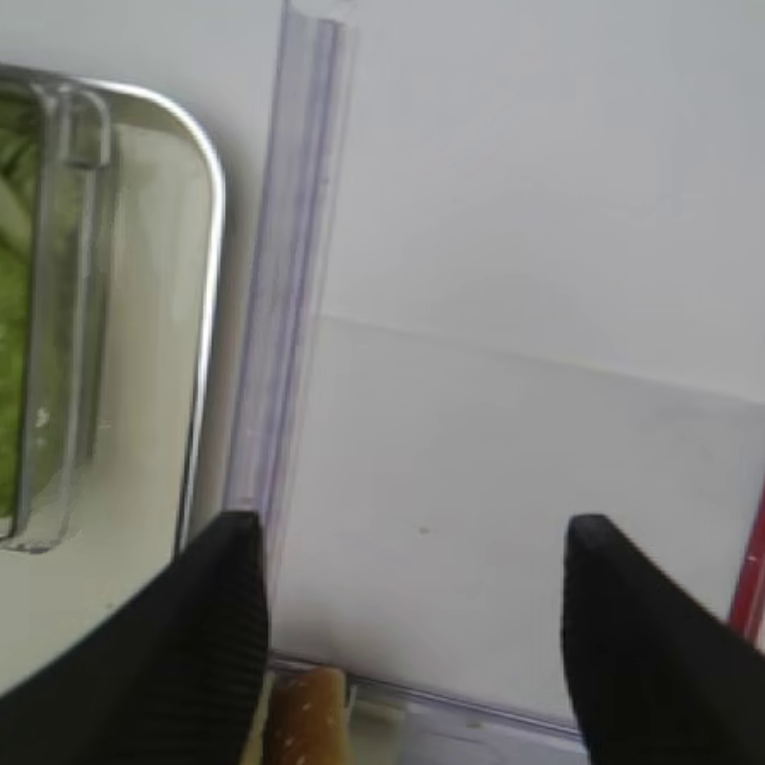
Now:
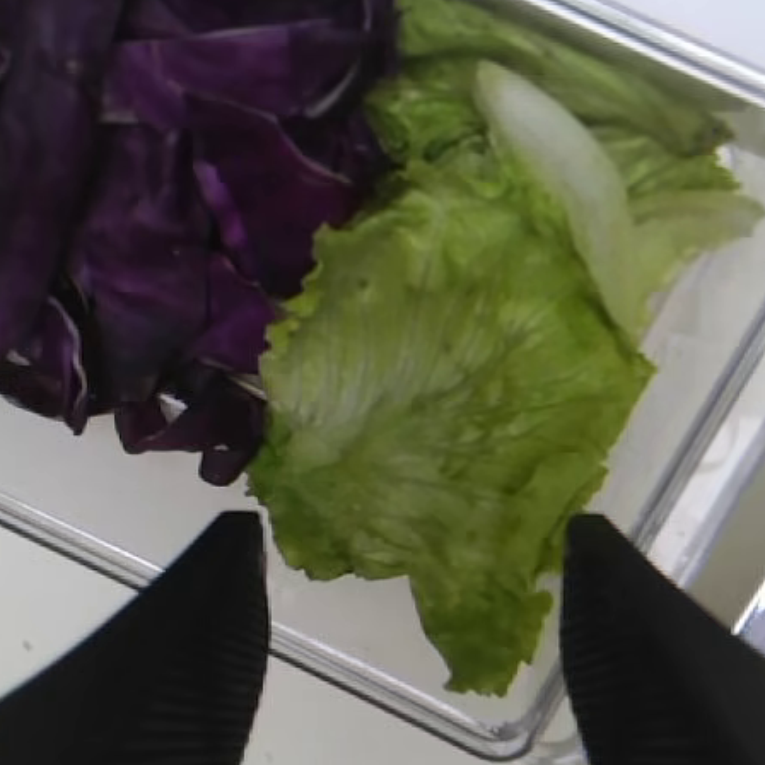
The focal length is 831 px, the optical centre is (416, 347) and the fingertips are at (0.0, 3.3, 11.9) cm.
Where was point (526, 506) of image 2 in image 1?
[7, 384]
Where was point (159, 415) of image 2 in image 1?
out of view
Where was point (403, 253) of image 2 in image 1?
out of view
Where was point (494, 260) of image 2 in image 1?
out of view
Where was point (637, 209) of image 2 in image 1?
[16, 175]
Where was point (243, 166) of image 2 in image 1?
out of view
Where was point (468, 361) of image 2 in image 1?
out of view
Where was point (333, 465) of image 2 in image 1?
out of view
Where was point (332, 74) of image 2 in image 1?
out of view
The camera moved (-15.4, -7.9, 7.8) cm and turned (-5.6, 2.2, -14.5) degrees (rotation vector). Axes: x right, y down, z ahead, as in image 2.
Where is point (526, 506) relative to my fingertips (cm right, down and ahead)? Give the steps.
Same point in image 1: (7, 384)
Lens distortion: small
Corrected for the turn = (7, 384) rotated by (5.6, -2.2, 14.5) degrees = (-22, 193)
Disparity in x = -22 - 526 = -548 px
Pixels from centre = -22 - 416 = -438 px
Depth = (focal length * move right - pixels from centre * move ahead) / disparity = (831 * (-15.4) - (-438) * 7.8) / (-548) = (-12797.4 - (-3416.4)) / (-548) = -9381 / (-548) = 17.1 cm
Right of the camera = (x - centre x) * depth / focal length = (526 - 416) * 17.1 / 831 = 2.3 cm
Down from the camera = (y - centre y) * depth / focal length = (506 - 347) * 17.1 / 831 = 3.3 cm
Offset = (right, down, depth) - fingertips = (2.3, 3.3, 17.1) - (0.0, 3.3, 11.9) = (2.3, 0.0, 5.2) cm
Between the fingers? no
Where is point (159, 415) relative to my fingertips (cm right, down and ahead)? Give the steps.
Same point in image 1: out of view, so can't triangulate
Estimated depth ~ 19.9 cm
Right of the camera = (x - centre x) * depth / focal length = (159 - 416) * 19.9 / 831 = -6.2 cm
Down from the camera = (y - centre y) * depth / focal length = (415 - 347) * 19.9 / 831 = 1.6 cm
Offset = (right, down, depth) - fingertips = (-6.2, 1.6, 19.9) - (0.0, 3.3, 11.9) = (-6.2, -1.7, 8.0) cm
Between the fingers? no
